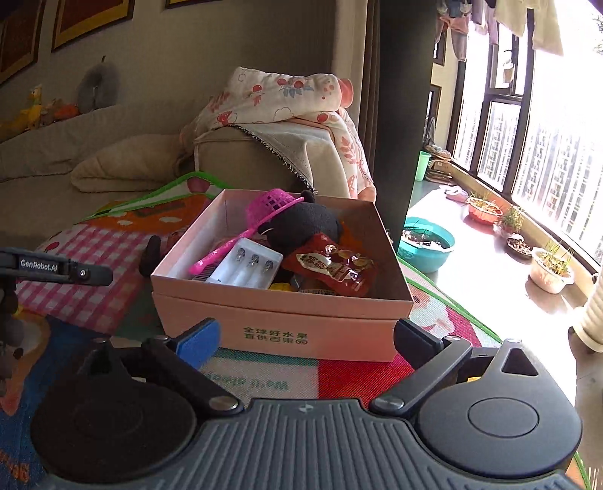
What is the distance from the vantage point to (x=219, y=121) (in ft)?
1.61

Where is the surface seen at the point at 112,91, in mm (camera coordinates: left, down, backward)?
(1000, -836, -1010)

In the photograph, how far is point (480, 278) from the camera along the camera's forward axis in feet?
4.35

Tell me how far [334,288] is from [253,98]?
443mm

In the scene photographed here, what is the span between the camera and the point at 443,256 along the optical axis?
4.023ft

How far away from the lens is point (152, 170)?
63.4cm

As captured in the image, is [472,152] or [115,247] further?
[472,152]

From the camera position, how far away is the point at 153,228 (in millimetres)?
390

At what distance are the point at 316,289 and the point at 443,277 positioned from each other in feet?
4.21

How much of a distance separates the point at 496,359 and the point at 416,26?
1091 mm

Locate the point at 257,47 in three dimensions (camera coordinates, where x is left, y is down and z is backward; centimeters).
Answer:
(21.7, -93.7, -101.1)

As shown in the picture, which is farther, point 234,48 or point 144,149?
point 234,48

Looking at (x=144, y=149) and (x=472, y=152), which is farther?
(x=472, y=152)

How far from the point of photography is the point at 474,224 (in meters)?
1.96

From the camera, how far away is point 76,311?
22.4 cm

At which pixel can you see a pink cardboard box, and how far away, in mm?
(286, 324), 198 mm

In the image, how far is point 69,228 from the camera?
0.36m

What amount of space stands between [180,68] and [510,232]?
7.925 ft
